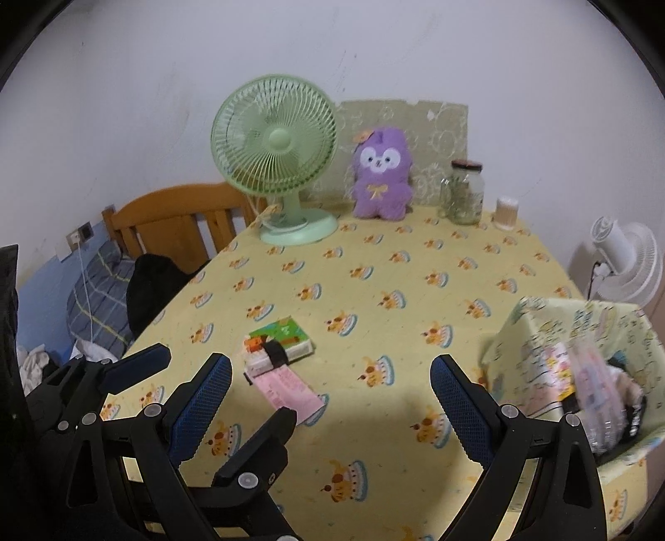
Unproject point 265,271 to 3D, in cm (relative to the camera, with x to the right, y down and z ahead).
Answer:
(-11.1, -2.4, 43.1)

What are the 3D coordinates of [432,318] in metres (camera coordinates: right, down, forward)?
(0.128, 0.041, 0.301)

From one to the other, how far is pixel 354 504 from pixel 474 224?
577 millimetres

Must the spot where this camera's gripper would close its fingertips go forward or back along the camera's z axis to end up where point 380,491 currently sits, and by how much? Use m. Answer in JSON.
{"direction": "forward", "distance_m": 0.020}

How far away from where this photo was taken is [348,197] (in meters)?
0.667

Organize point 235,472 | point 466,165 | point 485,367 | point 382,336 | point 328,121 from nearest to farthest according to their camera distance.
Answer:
point 235,472 → point 485,367 → point 382,336 → point 328,121 → point 466,165

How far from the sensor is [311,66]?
0.464 m

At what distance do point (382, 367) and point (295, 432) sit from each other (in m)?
0.109

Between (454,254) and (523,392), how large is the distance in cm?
32.7

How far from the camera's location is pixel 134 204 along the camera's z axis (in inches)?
31.91

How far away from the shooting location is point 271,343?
0.842 feet

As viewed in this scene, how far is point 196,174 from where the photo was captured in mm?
710

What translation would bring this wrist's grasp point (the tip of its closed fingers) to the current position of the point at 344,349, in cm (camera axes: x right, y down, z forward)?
(1.4, 3.4, 15.0)

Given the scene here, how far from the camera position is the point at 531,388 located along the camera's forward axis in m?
0.118

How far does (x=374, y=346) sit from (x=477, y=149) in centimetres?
56.1

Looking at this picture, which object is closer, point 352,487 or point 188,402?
point 188,402

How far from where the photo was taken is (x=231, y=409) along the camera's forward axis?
0.224 metres

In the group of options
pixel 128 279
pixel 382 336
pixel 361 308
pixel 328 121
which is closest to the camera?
pixel 382 336

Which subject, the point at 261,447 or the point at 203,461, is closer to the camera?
the point at 261,447

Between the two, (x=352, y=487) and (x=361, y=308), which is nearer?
(x=352, y=487)

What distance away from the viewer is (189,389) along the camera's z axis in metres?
0.081

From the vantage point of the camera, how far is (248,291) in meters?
0.389

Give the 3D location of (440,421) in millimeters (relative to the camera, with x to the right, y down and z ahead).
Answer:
(99, 122, 191)

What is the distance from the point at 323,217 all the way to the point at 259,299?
10.52 inches

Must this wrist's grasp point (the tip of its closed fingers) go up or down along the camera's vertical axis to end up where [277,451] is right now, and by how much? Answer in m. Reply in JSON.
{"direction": "down", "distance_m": 0.028}

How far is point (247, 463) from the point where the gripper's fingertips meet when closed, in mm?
70

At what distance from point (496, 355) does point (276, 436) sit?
20.0 centimetres
